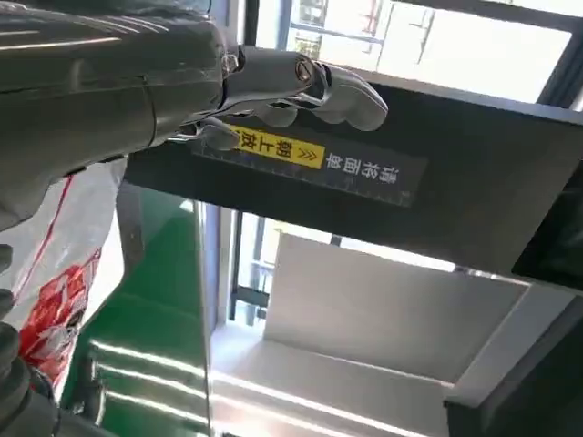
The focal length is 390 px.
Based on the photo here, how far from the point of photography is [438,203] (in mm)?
308

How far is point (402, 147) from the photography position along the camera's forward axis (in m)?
0.294

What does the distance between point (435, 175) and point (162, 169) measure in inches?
9.18

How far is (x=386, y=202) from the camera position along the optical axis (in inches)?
12.52

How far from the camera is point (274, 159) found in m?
0.322

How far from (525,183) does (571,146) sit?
0.121 ft

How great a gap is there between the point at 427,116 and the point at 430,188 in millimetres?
56

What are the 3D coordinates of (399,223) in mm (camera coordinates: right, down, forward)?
(89, 4, 325)

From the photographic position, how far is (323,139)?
0.999ft

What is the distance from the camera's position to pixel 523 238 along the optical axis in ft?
1.011

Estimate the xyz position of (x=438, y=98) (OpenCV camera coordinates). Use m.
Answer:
(0.103, -0.084, 0.274)

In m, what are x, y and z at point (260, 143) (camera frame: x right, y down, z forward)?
(-0.026, -0.061, 0.318)

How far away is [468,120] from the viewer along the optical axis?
0.904 feet

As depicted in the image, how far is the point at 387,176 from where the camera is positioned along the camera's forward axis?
0.307 meters

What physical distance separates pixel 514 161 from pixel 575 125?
0.042m

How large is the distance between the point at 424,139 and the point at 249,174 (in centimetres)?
14.3

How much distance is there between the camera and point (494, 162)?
0.285 metres
